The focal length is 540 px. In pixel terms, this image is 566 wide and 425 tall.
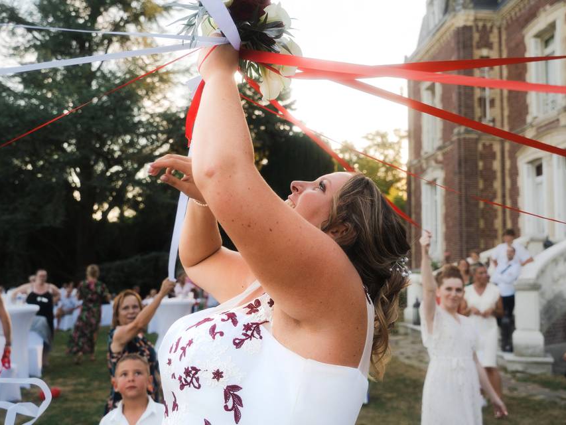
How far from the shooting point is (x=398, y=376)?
30.1ft

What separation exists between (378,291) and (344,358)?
32cm

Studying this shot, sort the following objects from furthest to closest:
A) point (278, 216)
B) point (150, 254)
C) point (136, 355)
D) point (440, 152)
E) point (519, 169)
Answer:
point (150, 254)
point (440, 152)
point (519, 169)
point (136, 355)
point (278, 216)

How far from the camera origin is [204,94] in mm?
1288

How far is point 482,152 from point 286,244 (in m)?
19.1

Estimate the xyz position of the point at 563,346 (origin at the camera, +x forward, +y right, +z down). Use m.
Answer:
(10.41, 5.44, 2.60)

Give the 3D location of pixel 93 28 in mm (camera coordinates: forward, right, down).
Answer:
(22103, -7676, -7425)

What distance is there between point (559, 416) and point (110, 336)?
5.37m

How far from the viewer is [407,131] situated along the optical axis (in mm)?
25342

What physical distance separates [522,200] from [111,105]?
51.9 ft

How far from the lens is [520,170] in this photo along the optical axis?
1742cm

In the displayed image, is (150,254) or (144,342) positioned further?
(150,254)

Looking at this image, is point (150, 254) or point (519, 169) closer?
point (519, 169)

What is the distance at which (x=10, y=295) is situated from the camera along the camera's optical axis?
10.4 m

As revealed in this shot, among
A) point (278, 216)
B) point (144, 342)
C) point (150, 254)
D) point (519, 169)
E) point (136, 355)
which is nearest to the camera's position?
point (278, 216)

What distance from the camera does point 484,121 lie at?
18.7m

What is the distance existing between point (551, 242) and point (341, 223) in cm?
1471

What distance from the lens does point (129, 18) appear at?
79.8 ft

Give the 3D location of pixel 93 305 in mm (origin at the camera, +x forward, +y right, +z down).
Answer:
(11902, -4134, 2032)

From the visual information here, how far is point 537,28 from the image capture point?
54.3 ft

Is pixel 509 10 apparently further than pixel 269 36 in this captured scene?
Yes

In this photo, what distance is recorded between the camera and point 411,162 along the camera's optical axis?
2431 cm

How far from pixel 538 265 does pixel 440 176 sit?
1087 cm
